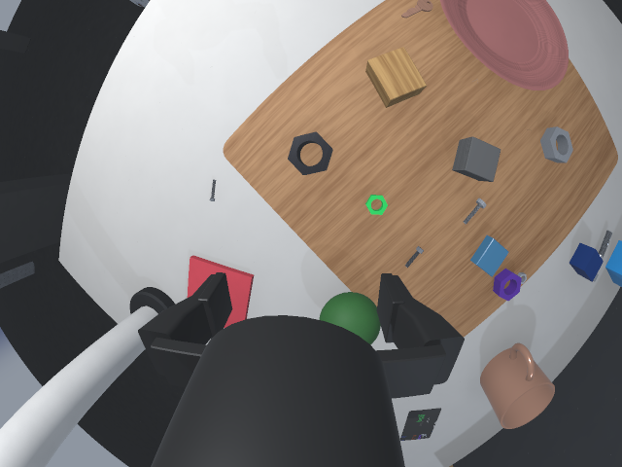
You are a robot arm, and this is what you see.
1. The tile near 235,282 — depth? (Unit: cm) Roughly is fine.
Approx. 30 centimetres.
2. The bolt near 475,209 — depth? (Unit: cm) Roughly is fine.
Approx. 25 centimetres.
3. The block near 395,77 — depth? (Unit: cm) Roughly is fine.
Approx. 21 centimetres.
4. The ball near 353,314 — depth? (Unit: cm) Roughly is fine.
Approx. 24 centimetres.
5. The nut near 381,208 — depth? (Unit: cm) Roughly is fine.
Approx. 26 centimetres.
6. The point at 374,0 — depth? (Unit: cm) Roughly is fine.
Approx. 22 centimetres.
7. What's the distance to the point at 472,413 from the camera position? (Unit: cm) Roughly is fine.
Approx. 32 centimetres.
